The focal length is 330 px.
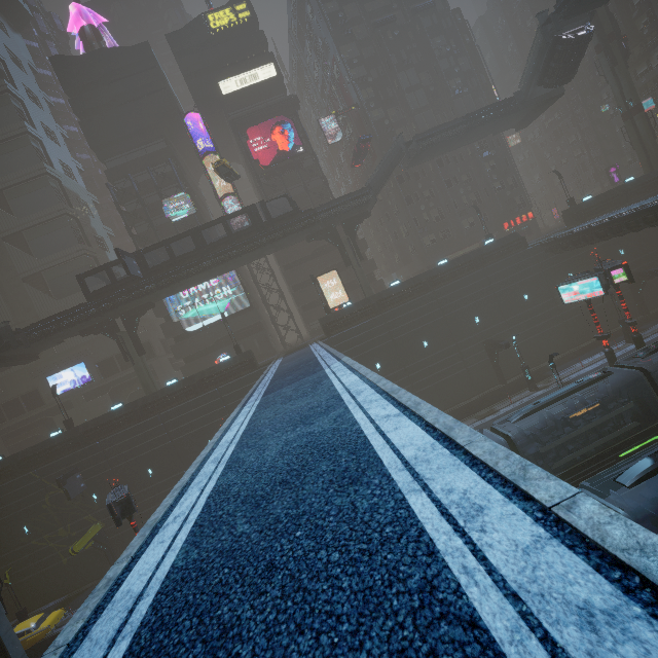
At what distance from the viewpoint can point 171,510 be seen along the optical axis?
18.5ft

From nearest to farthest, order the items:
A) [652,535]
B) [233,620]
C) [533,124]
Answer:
[652,535] → [233,620] → [533,124]

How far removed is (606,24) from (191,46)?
50776mm

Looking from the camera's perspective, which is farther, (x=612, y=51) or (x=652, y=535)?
(x=612, y=51)

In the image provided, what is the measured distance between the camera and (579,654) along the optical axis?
1.55m

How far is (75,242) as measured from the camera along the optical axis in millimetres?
45781

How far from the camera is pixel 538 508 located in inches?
97.2

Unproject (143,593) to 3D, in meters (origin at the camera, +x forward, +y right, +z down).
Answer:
(3.55, -2.01, 2.86)

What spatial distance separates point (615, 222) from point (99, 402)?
61.2m

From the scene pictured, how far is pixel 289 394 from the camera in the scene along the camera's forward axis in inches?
445

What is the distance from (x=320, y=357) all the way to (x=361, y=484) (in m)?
14.4

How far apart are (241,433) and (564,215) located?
145 ft

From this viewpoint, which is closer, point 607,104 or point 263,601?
point 263,601

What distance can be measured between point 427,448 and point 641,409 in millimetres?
21698

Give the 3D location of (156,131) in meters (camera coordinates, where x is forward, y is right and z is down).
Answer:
(42.84, -22.43, -25.77)

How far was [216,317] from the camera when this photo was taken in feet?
139

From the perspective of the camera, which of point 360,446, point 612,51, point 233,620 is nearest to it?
point 233,620

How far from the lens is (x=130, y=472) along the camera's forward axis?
31641mm

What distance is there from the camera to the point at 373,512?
126 inches

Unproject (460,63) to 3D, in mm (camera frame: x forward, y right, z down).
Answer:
(46312, 18453, -37412)

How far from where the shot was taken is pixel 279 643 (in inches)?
89.8

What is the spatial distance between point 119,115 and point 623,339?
62802 mm

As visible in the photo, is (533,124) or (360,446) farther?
(533,124)
